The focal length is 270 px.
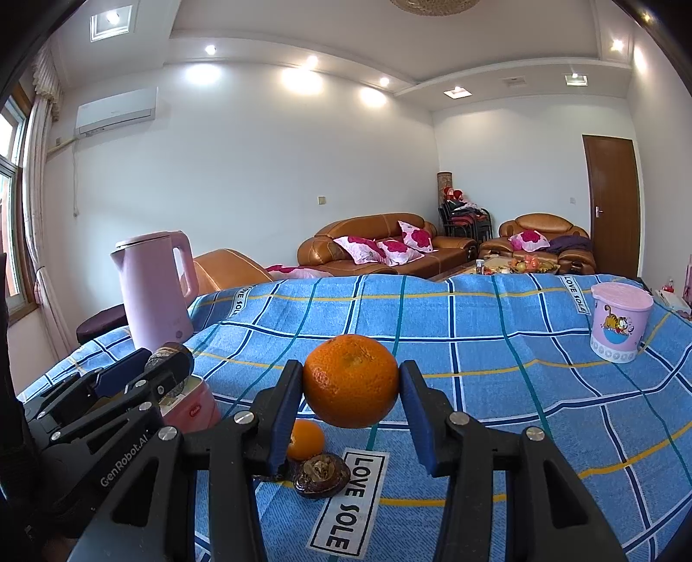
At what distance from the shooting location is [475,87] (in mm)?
2632

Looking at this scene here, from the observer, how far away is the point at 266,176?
229.7cm

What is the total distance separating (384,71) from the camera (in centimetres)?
243.8

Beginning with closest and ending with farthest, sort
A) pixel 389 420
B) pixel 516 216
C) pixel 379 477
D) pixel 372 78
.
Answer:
pixel 379 477, pixel 389 420, pixel 372 78, pixel 516 216

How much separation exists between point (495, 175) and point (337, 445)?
4381mm

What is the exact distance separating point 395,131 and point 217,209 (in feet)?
9.050

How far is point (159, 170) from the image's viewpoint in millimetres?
1632

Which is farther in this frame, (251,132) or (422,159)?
(422,159)

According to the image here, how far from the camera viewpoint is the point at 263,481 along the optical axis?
0.533ft

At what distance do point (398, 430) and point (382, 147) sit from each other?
3.687 meters

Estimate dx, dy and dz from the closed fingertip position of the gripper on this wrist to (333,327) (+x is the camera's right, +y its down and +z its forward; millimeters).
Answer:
(-25, 9, 276)

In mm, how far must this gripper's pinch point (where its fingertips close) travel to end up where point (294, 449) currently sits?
97

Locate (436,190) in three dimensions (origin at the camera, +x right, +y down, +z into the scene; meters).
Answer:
(1.469, -1.801, 4.053)

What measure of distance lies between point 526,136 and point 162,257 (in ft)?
14.718

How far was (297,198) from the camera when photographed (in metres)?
2.562

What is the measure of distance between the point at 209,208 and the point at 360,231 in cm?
155.6

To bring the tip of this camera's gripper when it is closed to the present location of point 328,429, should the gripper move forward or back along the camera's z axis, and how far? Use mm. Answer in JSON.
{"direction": "forward", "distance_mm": 88}

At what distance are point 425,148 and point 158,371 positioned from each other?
4.616 metres

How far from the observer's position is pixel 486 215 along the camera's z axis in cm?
348.2

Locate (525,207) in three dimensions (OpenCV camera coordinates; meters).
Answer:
(2.621, -1.338, 3.151)

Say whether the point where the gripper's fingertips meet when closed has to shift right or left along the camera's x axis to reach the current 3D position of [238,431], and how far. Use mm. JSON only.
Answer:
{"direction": "left", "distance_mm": 33}

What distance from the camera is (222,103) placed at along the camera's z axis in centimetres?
181.2

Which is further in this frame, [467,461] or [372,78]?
[372,78]

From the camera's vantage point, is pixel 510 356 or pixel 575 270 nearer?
pixel 510 356

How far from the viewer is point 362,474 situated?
16.9 centimetres

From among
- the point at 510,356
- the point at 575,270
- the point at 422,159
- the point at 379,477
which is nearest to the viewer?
the point at 379,477

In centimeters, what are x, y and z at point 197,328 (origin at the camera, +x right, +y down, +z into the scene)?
(-31.6, 6.4, 48.5)
